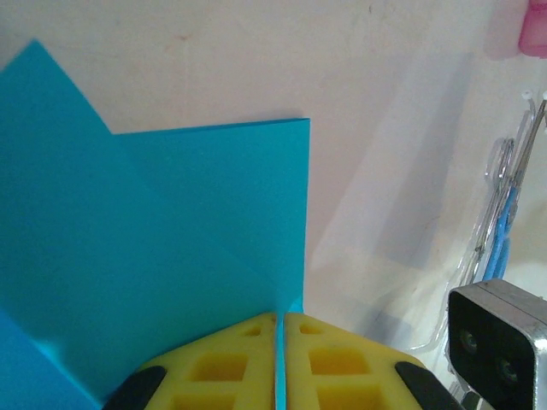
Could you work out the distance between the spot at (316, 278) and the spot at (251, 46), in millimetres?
about 73 millimeters
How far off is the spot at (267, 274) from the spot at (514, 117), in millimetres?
about 343 millimeters
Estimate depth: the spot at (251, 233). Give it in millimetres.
about 79 millimeters
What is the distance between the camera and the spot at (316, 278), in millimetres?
about 111 millimeters
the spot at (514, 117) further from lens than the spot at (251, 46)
yes
